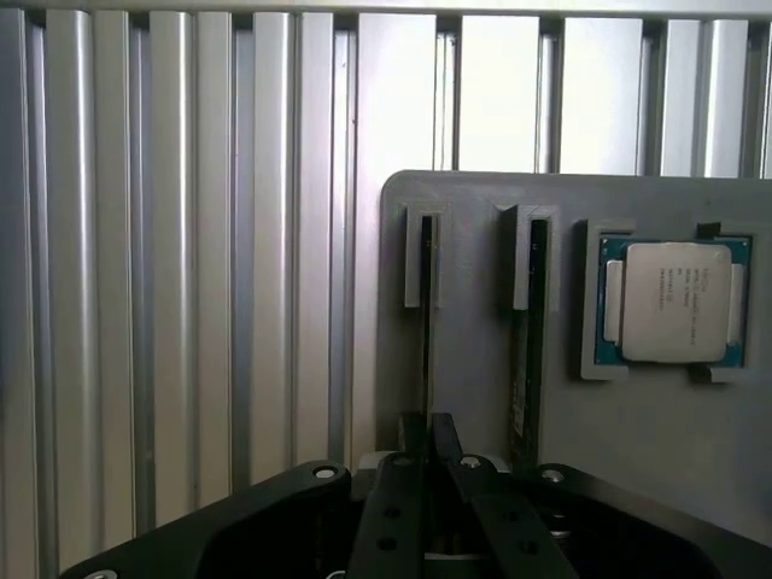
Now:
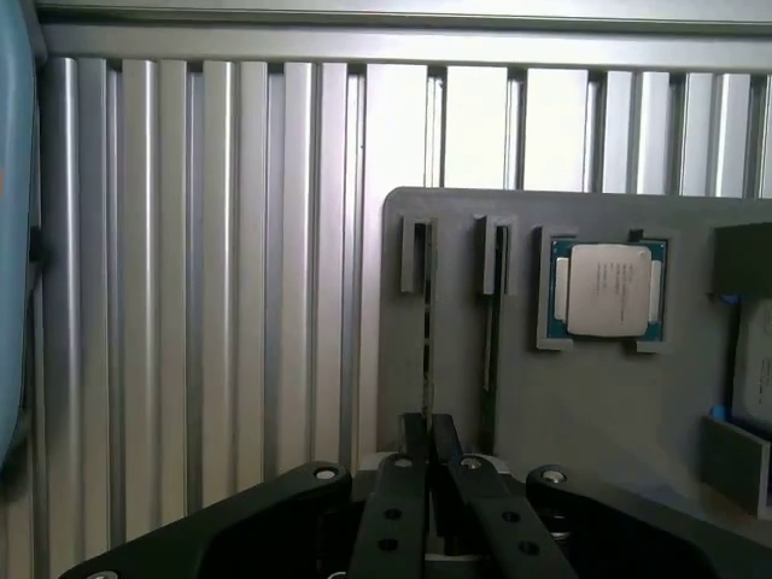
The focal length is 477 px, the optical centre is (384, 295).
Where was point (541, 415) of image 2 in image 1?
[583, 461]
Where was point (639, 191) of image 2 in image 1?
[709, 173]
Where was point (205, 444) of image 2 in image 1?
[158, 496]
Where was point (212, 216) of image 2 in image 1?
[164, 209]
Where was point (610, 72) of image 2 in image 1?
[672, 21]
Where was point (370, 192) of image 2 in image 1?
[365, 176]
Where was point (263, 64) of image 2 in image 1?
[226, 15]
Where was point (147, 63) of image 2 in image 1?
[78, 14]
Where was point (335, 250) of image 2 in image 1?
[321, 251]
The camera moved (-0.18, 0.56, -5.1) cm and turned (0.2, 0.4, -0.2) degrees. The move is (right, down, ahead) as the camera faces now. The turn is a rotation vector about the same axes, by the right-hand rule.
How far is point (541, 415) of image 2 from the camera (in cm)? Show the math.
In image 1: (583, 461)
Lens distortion: small
With the camera's turn undone = (583, 461) rotated by (-0.2, -0.4, 0.2) degrees = (579, 463)
Disparity in y = 463 - 415 = 48 px
Pixels from centre = 463 - 295 = 168 px
Depth = (focal length × move down - pixels from centre × move ahead) / disparity = (477 × 0.56 - 168 × (-5.1)) / 48 = (267.12 - (-856.8)) / 48 = 1123.92 / 48 = 23.4 cm
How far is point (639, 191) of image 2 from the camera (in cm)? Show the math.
In image 1: (709, 173)
Lens distortion: small
With the camera's turn undone = (709, 173) rotated by (-0.2, -0.4, 0.2) degrees = (704, 176)
Disparity in x = 704 - 639 = 65 px
Pixels from centre = 704 - 384 = 320 px
Depth = (focal length × move right - pixels from centre × move ahead) / disparity = (477 × (-0.18) - 320 × (-5.1)) / 65 = (-85.86 - (-1632)) / 65 = 1546.14 / 65 = 23.8 cm
